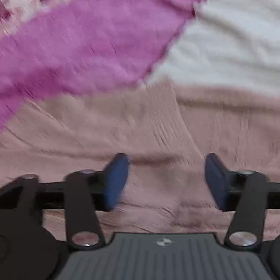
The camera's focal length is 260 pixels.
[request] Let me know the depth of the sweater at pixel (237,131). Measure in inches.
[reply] 10 in
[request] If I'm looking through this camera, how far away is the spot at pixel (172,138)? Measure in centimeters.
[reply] 25 cm
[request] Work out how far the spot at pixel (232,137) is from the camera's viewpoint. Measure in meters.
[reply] 0.24 m
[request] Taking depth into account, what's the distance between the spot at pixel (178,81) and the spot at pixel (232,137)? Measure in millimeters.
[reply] 112 mm
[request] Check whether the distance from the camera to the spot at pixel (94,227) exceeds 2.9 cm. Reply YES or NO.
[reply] YES
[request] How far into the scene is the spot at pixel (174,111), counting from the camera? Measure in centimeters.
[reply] 27 cm
